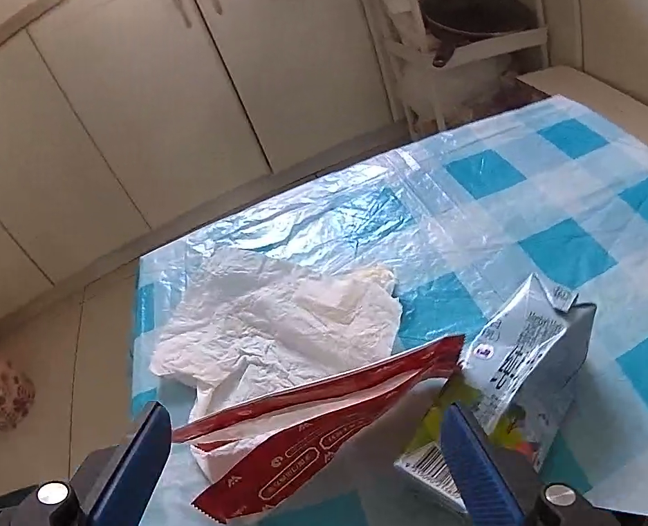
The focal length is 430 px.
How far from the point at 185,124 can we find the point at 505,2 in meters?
0.842

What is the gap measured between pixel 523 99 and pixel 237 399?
923 millimetres

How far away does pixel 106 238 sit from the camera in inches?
42.35

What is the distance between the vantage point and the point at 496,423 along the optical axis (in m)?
0.161

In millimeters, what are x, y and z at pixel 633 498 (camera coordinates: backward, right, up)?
(-144, 155, -111)

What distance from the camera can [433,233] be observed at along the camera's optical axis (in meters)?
0.311

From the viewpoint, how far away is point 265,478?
0.186 metres

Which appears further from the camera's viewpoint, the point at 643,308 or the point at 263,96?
the point at 263,96

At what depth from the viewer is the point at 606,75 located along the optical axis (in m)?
0.726

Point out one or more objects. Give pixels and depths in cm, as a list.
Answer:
- crumpled white paper sheet (279,324): 27.5 cm
- flattened milk carton (521,386): 16.8 cm
- red wrapper (306,448): 19.1 cm

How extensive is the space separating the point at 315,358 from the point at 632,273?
0.222 m

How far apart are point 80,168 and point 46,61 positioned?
0.295 m

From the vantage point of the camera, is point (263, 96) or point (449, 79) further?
point (263, 96)

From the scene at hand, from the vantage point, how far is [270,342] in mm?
275

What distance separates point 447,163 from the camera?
36.6cm

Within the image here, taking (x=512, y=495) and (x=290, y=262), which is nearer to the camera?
(x=512, y=495)

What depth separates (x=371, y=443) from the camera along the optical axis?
21.2 cm

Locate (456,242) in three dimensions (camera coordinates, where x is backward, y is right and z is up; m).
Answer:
(-0.298, 0.096, 0.016)
